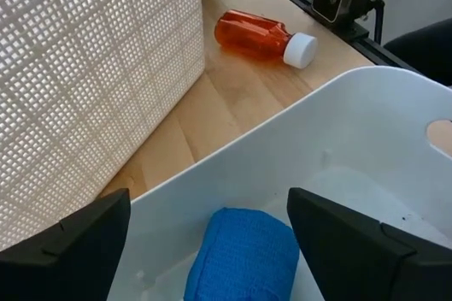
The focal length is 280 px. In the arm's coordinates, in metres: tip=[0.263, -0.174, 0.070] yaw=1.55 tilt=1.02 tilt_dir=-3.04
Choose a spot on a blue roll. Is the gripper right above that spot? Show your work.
Blue roll: at (242, 255)
Where the gripper would land: (220, 237)
Error right in the picture ~ 0.010 m
Error up in the picture ~ -0.010 m
Picture right, in the arm's axes = (cos(yaw), sin(yaw)) = (cos(1.55), sin(1.55)) = (0.021, 1.000)
Picture up, in the arm's axes = (-sin(yaw), cos(yaw)) = (-1.000, 0.021)
Move = error right * picture right + error up * picture up = 0.010 * (0.021, 1.000) + (-0.010) * (-1.000, 0.021) = (0.010, 0.010) m
Goal = tip + move = (0.263, -0.174) + (0.010, 0.010) = (0.273, -0.164) m
Distance to move = sqrt(0.010**2 + 0.010**2) = 0.014 m
Lined up (within 0.02 m)? 0.014 < 0.02, so yes
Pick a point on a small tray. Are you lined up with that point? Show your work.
Small tray: at (354, 156)
Where the gripper would land: (220, 237)
Error right in the picture ~ 0.093 m
Error up in the picture ~ 0.060 m
Picture right, in the arm's axes = (cos(yaw), sin(yaw)) = (cos(1.55), sin(1.55)) = (0.021, 1.000)
Picture up, in the arm's axes = (-sin(yaw), cos(yaw)) = (-1.000, 0.021)
Move = error right * picture right + error up * picture up = 0.093 * (0.021, 1.000) + 0.060 * (-1.000, 0.021) = (-0.058, 0.094) m
Goal = tip + move = (0.263, -0.174) + (-0.058, 0.094) = (0.205, -0.080) m
Distance to move = sqrt((-0.058)**2 + 0.094**2) = 0.110 m
Lined up (within 0.02 m)? 0.110 >= 0.02, so no
